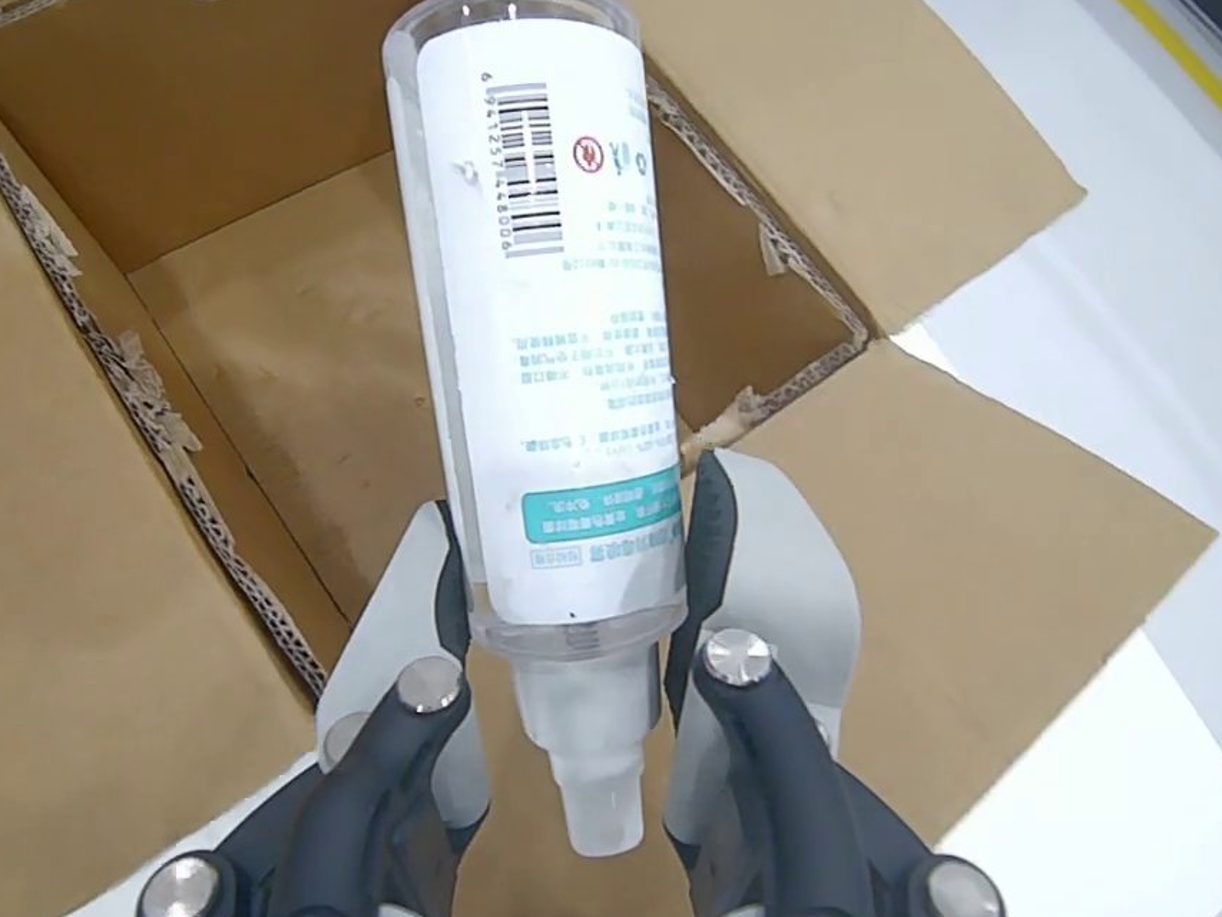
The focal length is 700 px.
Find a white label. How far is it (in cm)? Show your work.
Position in the image: (537, 112)
Edge pixels: (523, 20), (592, 620)
Apparent size = sqrt((592 - 523)^2 + (620 - 20)^2) = 604 px
Physical size: about 8.5 cm
Depth = focal length * physical size / apparent size = 700 * 8.5 / 604 = 9.9 cm
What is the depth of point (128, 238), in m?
0.362
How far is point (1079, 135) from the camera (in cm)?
146.4
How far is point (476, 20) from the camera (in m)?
0.095
